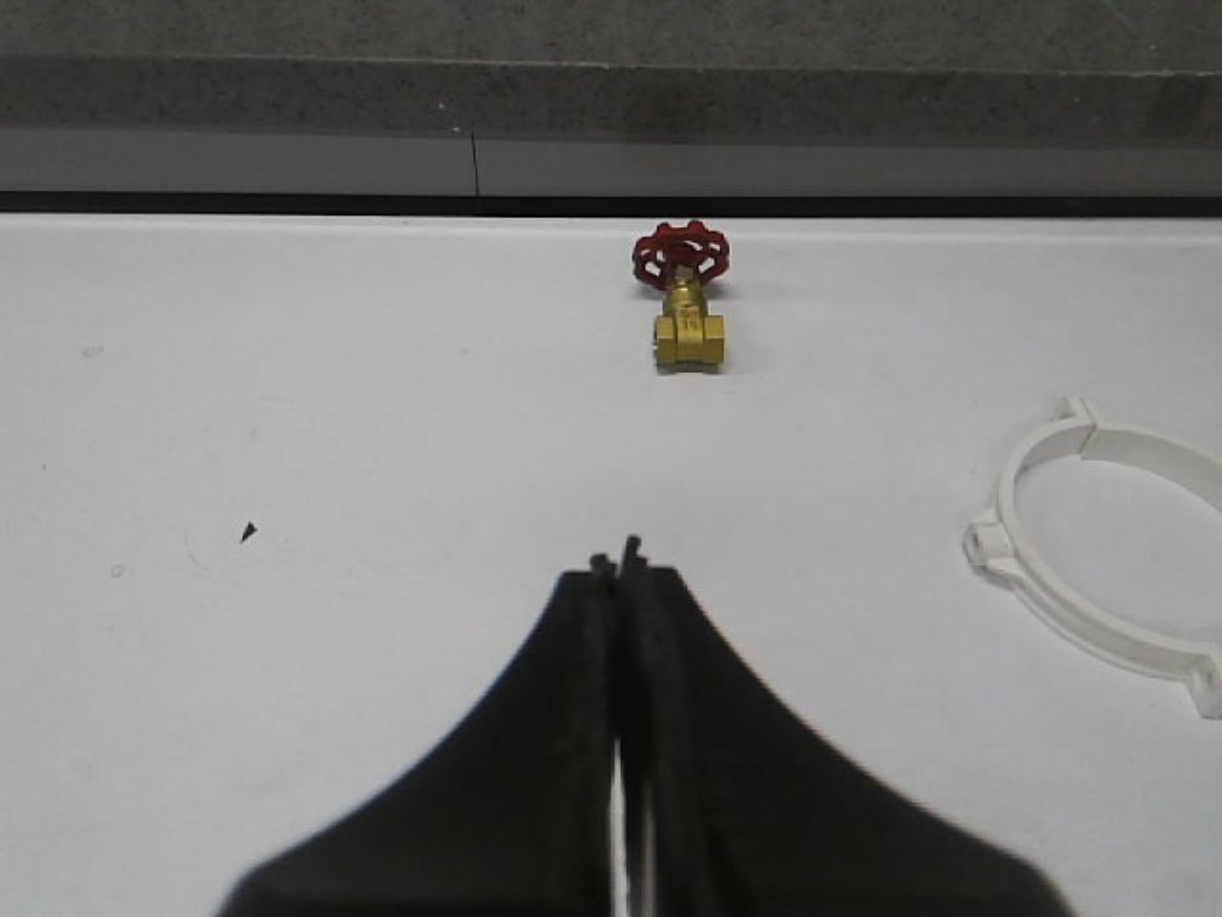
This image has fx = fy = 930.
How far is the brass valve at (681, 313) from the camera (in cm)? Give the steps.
Actual size ~ 7.3 cm
Endpoints: (681, 228), (681, 365)
Apparent size = 365 - 228 = 137 px
Distance = focal length * actual size / apparent size = 930 * 7.3 / 137 = 49.6 cm
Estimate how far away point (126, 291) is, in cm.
50.6
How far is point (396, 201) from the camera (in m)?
0.564
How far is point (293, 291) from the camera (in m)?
0.510
